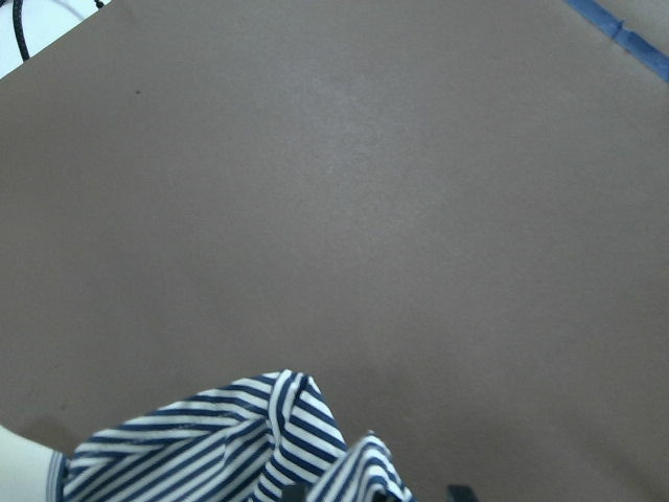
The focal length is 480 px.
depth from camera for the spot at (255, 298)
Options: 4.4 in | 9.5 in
9.5 in
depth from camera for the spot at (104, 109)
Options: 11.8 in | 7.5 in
11.8 in
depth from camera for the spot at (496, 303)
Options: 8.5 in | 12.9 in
8.5 in
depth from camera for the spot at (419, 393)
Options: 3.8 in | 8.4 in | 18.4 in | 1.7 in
8.4 in
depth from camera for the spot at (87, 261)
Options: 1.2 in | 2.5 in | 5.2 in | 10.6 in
10.6 in
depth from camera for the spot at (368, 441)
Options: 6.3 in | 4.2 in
6.3 in
